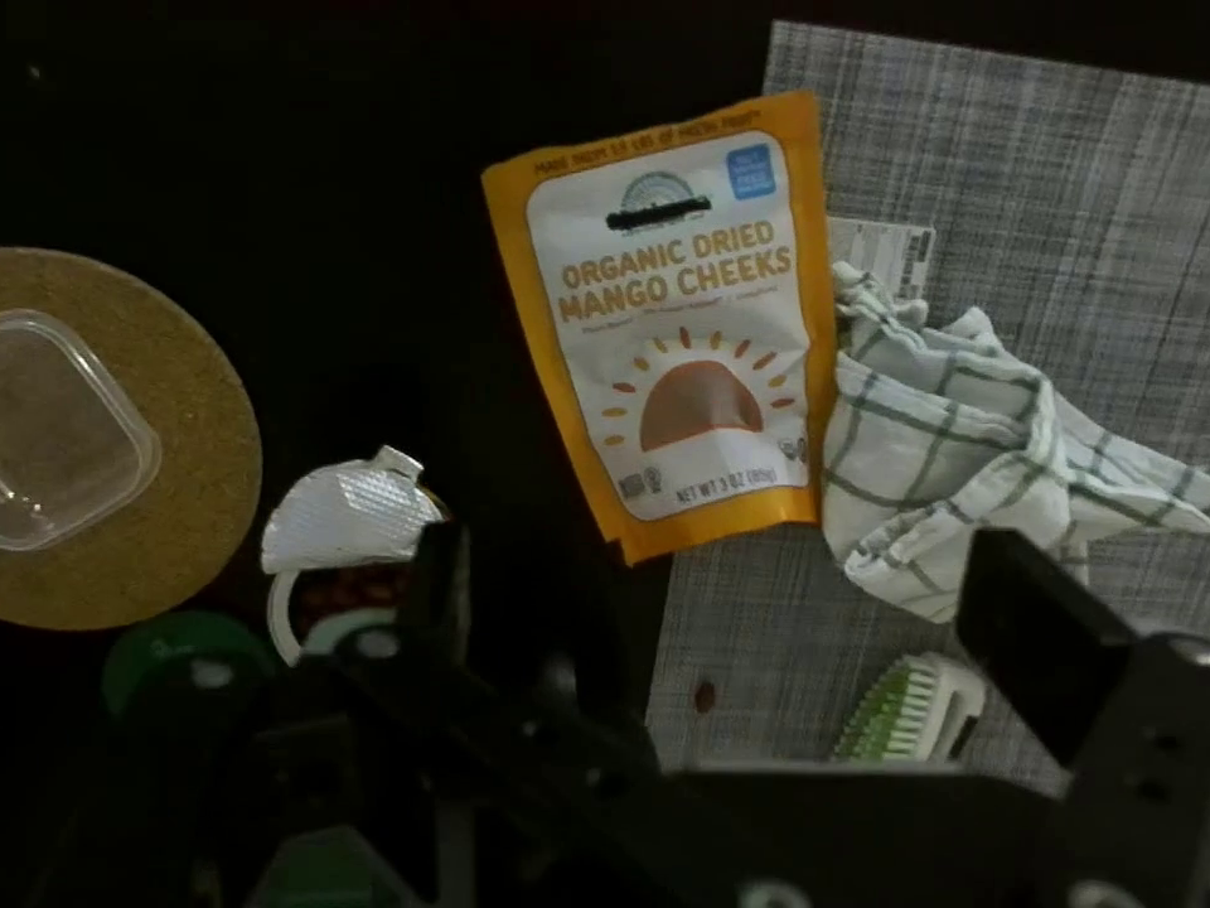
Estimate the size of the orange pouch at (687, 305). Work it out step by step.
Physical size ≈ 17.7 cm
Edges: (646, 130), (740, 531)
Apparent size = √((740 − 646)² + (531 − 130)²) = 412 px
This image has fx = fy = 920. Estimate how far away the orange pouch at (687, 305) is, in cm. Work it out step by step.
Depth = focal length × physical size ÷ apparent size = 920 × 17.7 ÷ 412 = 39.5 cm
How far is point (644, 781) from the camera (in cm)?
8.5
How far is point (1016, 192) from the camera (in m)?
0.421
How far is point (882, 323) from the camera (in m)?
0.395
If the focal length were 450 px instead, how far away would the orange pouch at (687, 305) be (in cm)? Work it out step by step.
Depth = focal length × physical size ÷ apparent size = 450 × 17.7 ÷ 412 = 19.3 cm
